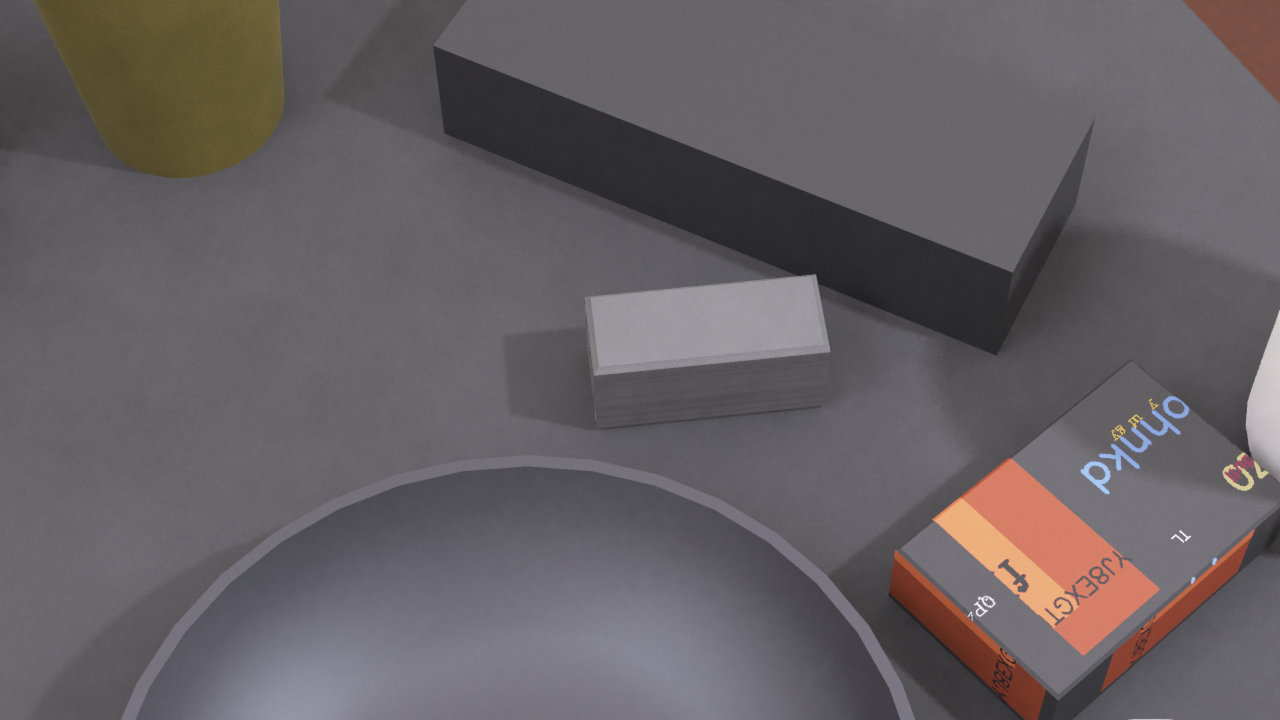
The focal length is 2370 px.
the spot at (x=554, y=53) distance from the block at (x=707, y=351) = 9 cm
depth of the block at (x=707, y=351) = 56 cm
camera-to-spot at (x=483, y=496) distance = 54 cm
